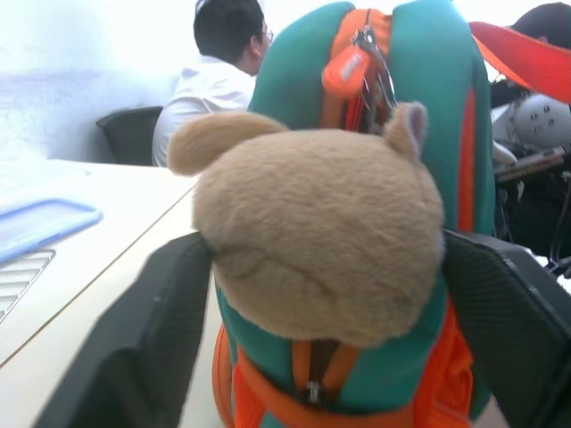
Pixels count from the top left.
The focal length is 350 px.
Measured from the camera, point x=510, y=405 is 69 millimeters away.
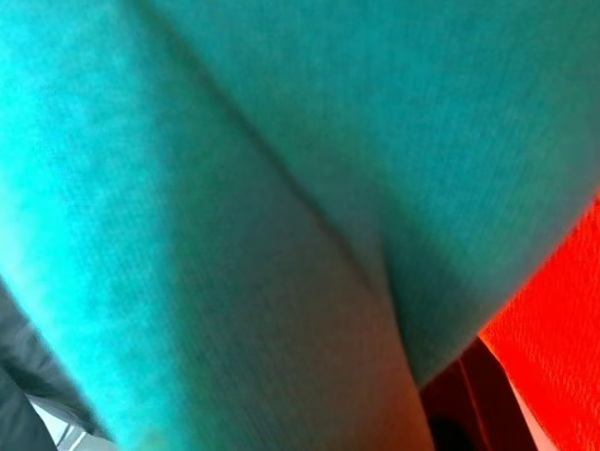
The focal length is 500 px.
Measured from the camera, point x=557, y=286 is 104 millimeters away.
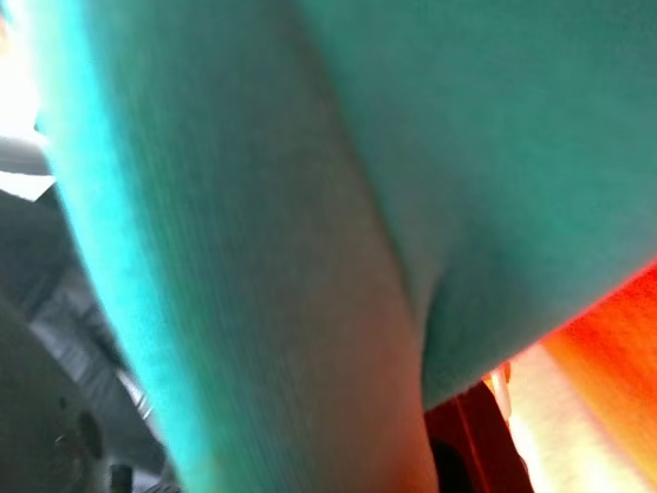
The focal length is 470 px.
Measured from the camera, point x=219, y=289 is 48 millimeters away.
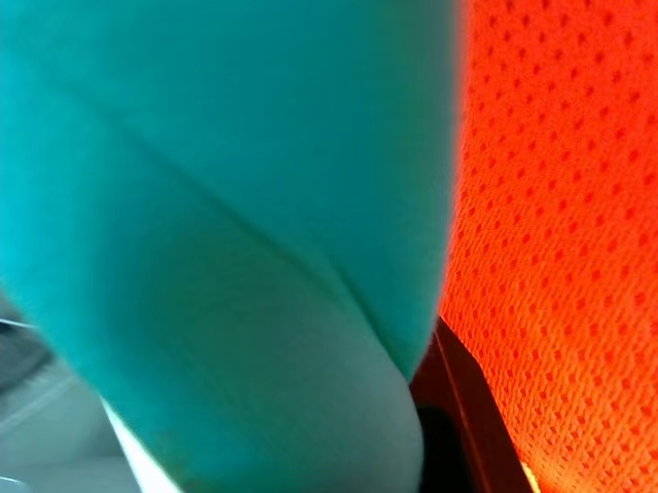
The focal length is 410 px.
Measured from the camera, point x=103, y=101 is 60 millimeters away.
